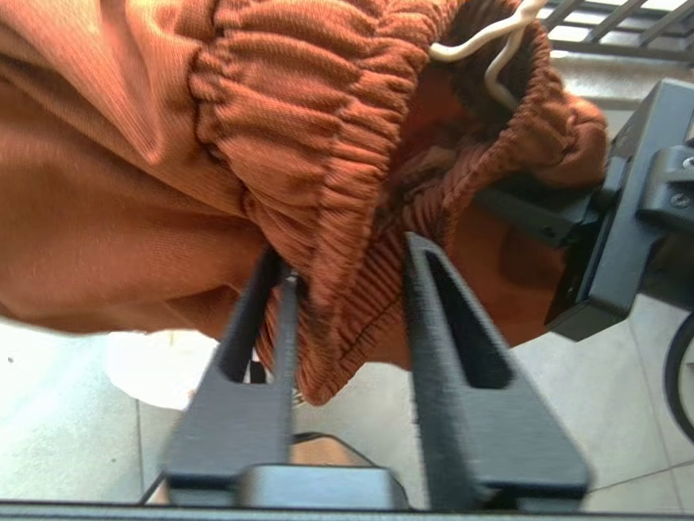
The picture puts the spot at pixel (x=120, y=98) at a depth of 121 mm.
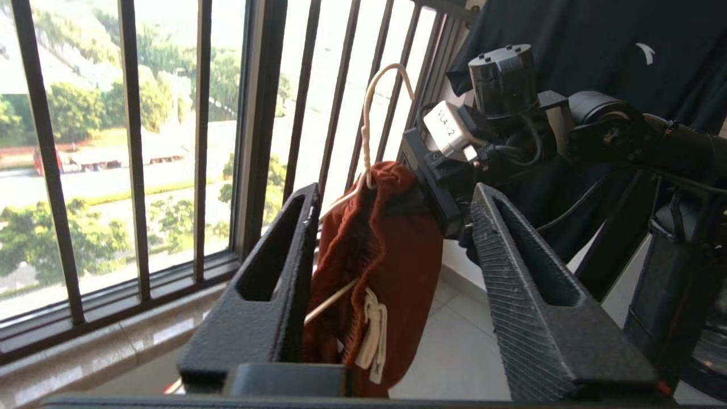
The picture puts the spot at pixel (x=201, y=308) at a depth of 971 mm.
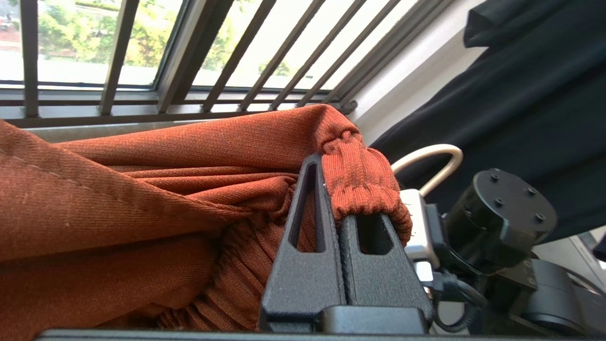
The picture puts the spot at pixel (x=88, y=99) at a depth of 702 mm.
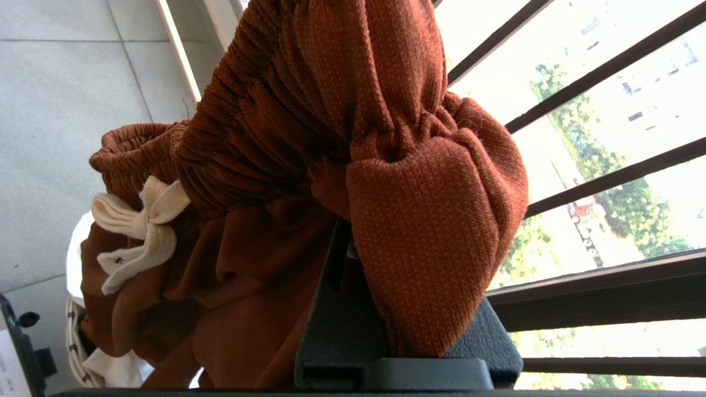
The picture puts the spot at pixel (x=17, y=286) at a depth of 736 mm.
